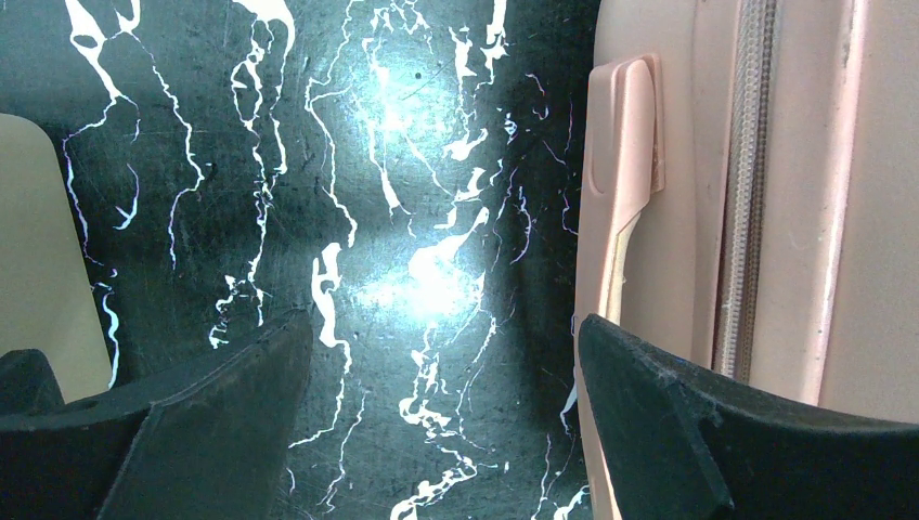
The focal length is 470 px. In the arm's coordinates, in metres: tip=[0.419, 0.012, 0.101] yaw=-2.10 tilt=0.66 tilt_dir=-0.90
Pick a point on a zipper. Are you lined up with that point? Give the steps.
Zipper: pixel (735, 320)
Going straight down, the gripper lands at: (398, 256)
Gap right in the image ≈ 0.076 m
Gap up in the image ≈ 0.007 m (measured parallel to the ground, though from here the point appears below the landing spot)
Image right, in the arm's axes = (cos(yaw), sin(yaw)) = (cos(-2.10), sin(-2.10)) = (-0.505, -0.863)
Image up, in the arm's axes = (-sin(yaw), cos(yaw)) = (0.863, -0.505)
Move = gap right · image right + gap up · image up = 0.076 · (-0.505, -0.863) + 0.007 · (0.863, -0.505) = (-0.032, -0.069) m
New position = tip + move = (0.419, 0.012) + (-0.032, -0.069) = (0.387, -0.057) m
Length of the move = √((-0.032)² + (-0.069)²) = 0.076 m
Lined up (within 0.02 m)? 0.076 ≥ 0.02, so no
